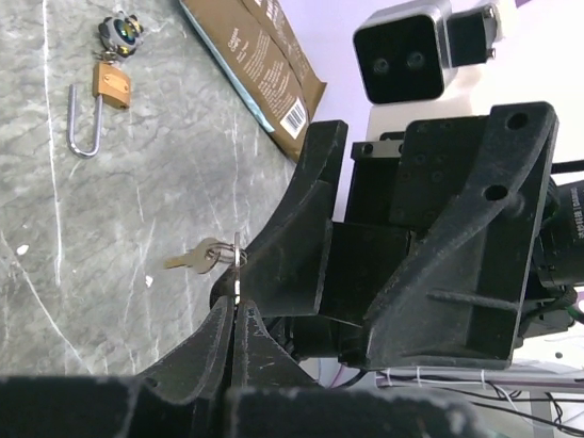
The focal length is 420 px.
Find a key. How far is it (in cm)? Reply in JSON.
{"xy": [204, 256], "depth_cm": 15.1}
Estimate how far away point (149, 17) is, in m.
0.387
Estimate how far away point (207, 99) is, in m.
0.448
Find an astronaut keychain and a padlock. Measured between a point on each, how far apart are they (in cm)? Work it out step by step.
Astronaut keychain: pixel (120, 32), depth ≈ 32.7 cm
Padlock: pixel (111, 82), depth ≈ 32.5 cm
Difference across the image ≈ 4.1 cm
Depth difference = 32.7 - 32.5 = 0.2 cm
Total distance = sqrt(difference across the image^2 + depth difference^2) = sqrt(4.1^2 + 0.2^2) = 4.1 cm
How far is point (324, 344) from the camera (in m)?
0.488
